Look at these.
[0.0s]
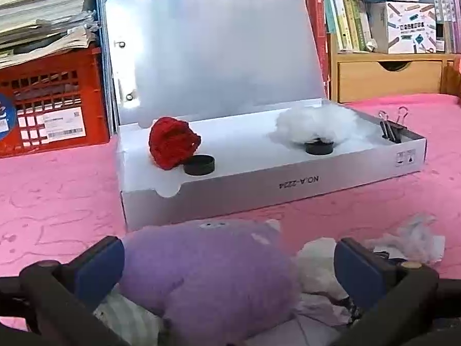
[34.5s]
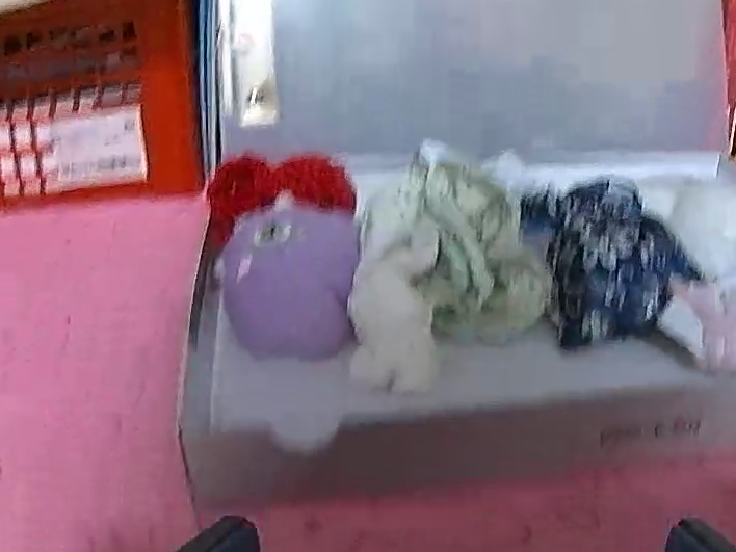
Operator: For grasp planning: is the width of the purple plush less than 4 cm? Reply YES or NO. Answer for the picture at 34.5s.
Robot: NO
